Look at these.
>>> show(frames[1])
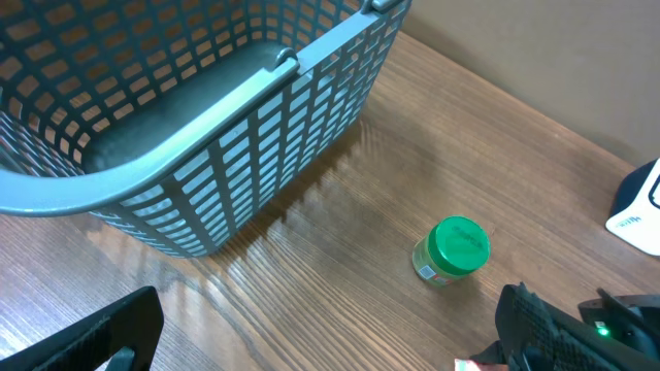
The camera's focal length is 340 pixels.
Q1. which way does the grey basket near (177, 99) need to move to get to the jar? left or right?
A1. right

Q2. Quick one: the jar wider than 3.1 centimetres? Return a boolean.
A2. true

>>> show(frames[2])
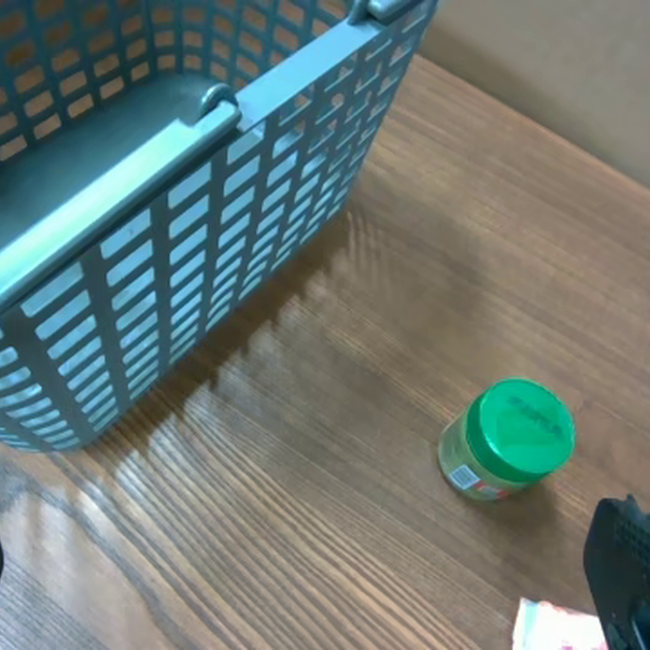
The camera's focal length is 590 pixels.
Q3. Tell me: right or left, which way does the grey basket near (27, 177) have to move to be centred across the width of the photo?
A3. right

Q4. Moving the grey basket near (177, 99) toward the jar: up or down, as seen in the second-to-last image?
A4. down

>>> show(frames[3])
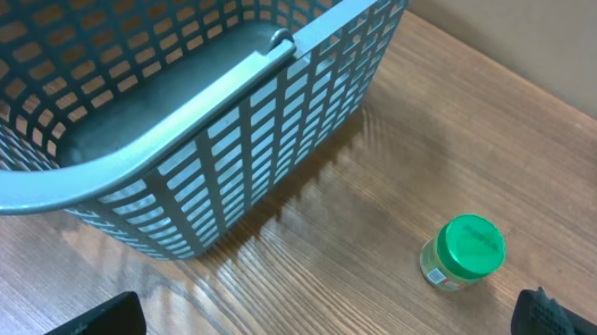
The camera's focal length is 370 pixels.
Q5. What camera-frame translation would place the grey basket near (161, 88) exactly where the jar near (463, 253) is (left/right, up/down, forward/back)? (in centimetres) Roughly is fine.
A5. right 37 centimetres, down 20 centimetres and back 13 centimetres

